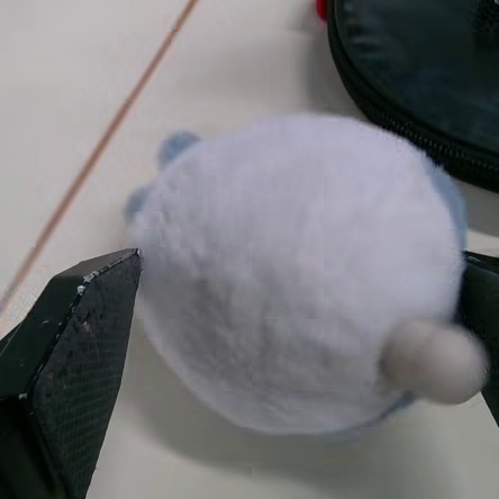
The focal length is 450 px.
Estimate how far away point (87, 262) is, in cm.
8.5
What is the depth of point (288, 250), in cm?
7.7
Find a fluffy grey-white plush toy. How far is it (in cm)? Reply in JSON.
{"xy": [298, 237], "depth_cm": 7.7}
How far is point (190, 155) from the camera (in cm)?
10.1
